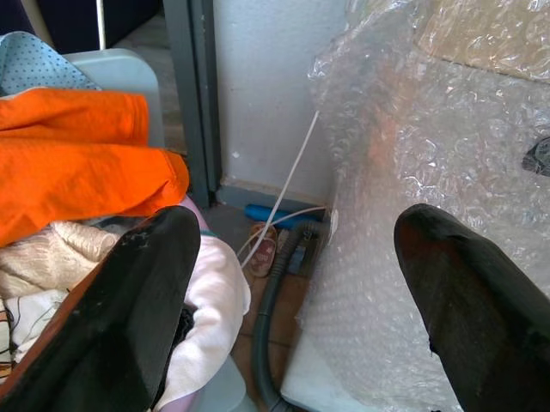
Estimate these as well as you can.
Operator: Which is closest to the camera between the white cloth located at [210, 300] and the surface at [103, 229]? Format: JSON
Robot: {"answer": "white cloth located at [210, 300]"}
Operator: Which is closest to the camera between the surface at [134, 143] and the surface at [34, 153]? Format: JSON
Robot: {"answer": "surface at [34, 153]"}
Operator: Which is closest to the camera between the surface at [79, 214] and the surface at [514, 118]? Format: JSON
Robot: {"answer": "surface at [514, 118]"}
